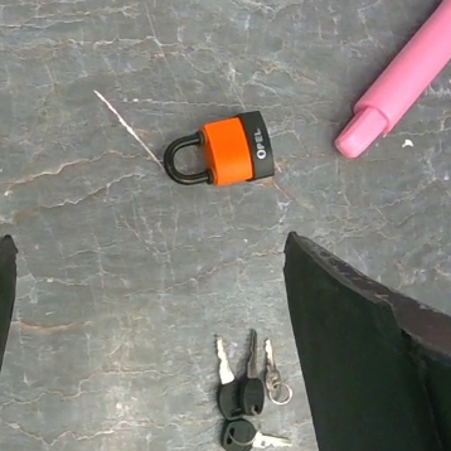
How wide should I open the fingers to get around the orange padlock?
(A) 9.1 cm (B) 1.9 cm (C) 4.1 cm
(C)

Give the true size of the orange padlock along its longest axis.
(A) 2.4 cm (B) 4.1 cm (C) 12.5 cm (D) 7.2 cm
(D)

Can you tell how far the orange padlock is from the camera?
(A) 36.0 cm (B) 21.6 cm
(A)

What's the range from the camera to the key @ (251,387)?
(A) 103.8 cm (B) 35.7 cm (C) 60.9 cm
(B)

